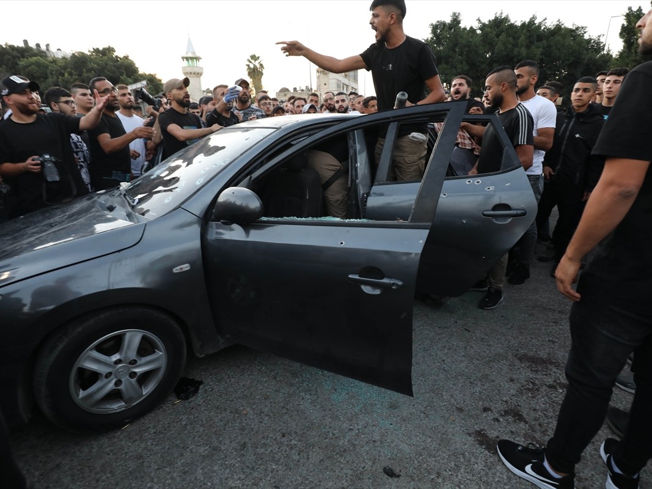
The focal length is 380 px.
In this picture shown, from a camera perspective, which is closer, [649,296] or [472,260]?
[649,296]

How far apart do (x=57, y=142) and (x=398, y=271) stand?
3377 millimetres

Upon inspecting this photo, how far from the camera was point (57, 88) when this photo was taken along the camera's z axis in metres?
5.18

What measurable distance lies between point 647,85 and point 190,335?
2190 millimetres

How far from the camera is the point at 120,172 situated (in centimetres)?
428

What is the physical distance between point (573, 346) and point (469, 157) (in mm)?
2609

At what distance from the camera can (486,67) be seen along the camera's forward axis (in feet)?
89.2

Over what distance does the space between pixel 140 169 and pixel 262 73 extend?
69.9m

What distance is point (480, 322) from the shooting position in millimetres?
3053

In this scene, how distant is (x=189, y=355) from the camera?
2.57 meters

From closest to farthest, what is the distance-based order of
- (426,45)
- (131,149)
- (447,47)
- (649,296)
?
1. (649,296)
2. (426,45)
3. (131,149)
4. (447,47)

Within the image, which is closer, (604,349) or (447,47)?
(604,349)

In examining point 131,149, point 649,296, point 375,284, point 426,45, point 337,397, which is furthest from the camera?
point 131,149

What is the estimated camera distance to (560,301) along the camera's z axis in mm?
3458

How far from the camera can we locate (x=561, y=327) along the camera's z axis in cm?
302

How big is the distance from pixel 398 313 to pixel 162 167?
2034mm

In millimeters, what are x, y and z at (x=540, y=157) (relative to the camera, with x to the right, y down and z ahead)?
(2198, -891, 3866)

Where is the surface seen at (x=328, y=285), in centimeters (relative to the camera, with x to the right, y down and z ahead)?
(1, 20, 188)

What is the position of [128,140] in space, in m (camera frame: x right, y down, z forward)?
(-2.02, -1.06, 3.90)

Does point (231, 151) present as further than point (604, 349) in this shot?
Yes

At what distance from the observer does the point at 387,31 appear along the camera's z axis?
3.13 meters

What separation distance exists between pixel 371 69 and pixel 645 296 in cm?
284

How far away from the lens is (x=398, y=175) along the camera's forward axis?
2.83 metres
